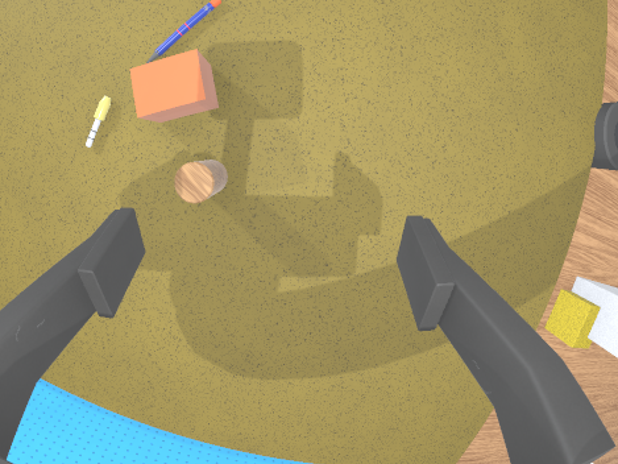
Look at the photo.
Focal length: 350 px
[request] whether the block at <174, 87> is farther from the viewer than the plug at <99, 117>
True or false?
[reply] false
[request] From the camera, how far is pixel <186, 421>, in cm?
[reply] roughly 37 centimeters
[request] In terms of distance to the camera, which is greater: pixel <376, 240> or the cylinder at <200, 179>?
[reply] pixel <376, 240>
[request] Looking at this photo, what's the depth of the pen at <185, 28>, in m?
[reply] roughly 0.27 meters
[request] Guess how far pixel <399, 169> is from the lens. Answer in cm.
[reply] roughly 32 centimeters
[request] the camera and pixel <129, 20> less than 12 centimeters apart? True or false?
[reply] false
